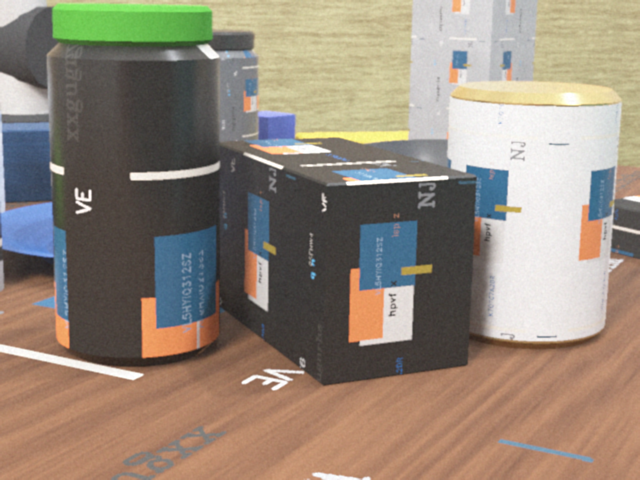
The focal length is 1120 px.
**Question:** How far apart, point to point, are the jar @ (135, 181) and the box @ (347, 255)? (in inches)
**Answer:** Approx. 3.4 inches.

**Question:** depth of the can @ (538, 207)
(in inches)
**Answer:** Approx. 18.3 inches.

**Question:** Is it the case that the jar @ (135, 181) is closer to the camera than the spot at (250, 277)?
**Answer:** Yes.

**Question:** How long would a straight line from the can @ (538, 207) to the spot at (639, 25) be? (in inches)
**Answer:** Approx. 136.6 inches.

